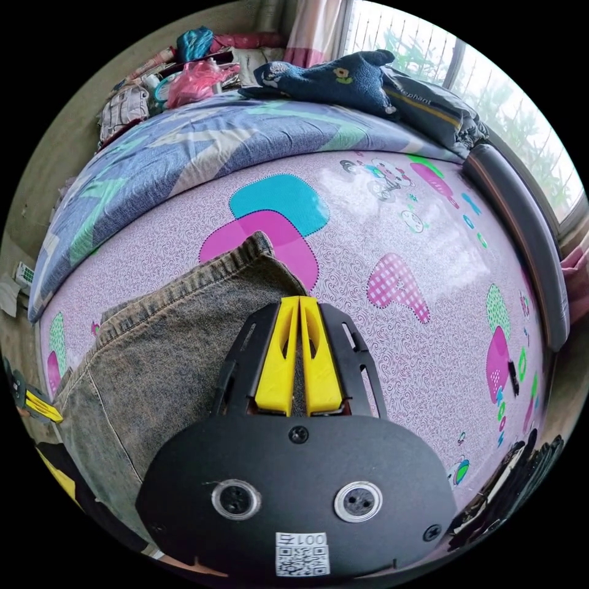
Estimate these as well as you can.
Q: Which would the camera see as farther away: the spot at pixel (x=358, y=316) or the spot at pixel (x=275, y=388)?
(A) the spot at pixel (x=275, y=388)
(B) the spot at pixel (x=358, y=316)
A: B
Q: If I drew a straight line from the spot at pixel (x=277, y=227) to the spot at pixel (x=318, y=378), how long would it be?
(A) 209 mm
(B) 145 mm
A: A
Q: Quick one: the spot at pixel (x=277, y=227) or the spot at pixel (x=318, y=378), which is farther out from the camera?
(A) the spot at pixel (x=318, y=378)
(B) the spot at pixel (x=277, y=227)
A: B
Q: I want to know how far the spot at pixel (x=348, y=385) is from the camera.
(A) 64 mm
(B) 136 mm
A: A
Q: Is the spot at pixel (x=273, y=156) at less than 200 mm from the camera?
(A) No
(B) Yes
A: A
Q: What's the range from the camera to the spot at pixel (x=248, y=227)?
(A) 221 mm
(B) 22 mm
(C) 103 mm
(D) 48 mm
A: A
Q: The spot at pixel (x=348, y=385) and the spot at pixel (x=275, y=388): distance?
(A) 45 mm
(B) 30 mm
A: B
